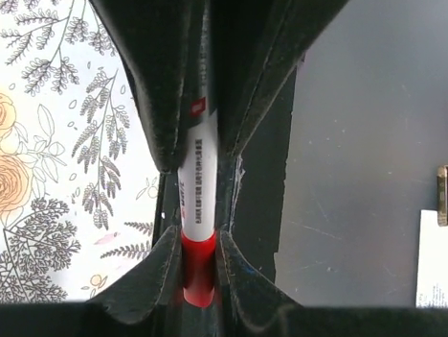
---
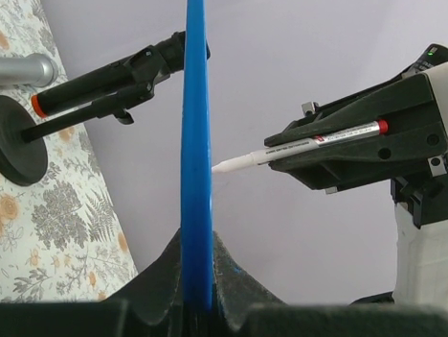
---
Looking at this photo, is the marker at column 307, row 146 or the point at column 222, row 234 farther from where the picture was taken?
the point at column 222, row 234
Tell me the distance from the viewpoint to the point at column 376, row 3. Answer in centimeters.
76.2 cm
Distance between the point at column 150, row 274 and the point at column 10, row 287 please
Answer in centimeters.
34.6 cm
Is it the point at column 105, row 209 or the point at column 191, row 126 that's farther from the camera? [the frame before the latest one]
the point at column 105, row 209
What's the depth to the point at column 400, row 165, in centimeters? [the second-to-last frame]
45.1 cm
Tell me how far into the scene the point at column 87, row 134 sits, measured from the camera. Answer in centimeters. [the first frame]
25.0 cm
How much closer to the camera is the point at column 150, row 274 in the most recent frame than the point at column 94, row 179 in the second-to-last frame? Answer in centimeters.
15.9 cm
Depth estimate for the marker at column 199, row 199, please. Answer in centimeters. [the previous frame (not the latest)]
10.0 cm
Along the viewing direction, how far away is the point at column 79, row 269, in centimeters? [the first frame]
24.2 cm
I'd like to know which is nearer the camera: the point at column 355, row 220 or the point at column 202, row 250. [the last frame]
the point at column 202, row 250
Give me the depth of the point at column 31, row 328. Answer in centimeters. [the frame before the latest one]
3.1 cm
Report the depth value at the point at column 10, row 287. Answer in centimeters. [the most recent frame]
36.0 cm
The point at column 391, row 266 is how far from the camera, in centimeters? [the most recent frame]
79.9 cm
